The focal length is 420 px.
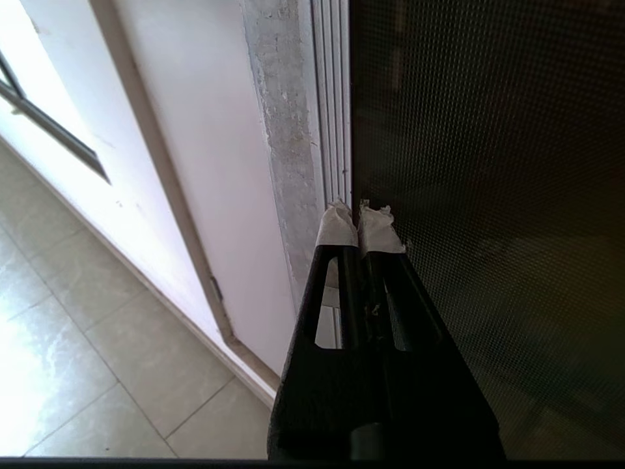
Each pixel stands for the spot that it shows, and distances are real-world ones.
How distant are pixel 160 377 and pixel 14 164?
6.315ft

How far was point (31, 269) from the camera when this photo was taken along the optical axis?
1.966 m

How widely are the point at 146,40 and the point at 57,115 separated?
45.92 inches

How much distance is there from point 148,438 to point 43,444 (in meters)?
0.350

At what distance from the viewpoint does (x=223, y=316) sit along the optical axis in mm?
1307

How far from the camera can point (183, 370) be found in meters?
1.514

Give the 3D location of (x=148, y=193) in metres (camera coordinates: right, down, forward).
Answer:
(-0.398, -0.100, 1.036)

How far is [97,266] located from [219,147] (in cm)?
150.8

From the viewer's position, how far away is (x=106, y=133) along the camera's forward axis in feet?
3.309

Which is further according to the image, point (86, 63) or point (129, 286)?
point (129, 286)

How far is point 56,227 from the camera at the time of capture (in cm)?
215.8

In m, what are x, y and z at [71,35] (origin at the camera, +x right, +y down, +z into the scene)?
(-0.463, -0.384, 0.822)

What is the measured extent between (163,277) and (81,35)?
893 millimetres

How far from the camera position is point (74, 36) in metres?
0.810

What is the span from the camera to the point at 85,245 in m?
2.041

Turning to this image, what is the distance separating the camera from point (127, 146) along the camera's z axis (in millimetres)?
947

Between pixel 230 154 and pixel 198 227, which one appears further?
pixel 198 227

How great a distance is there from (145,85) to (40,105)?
4.121ft

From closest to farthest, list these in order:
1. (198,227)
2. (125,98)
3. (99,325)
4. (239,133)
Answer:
(239,133) → (125,98) → (198,227) → (99,325)

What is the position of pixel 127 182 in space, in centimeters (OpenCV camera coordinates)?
(-48.4, -13.6, 112.2)

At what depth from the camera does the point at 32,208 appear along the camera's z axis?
2.292m

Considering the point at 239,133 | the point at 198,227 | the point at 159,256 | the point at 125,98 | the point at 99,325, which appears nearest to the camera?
the point at 239,133

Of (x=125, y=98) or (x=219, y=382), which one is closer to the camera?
(x=125, y=98)
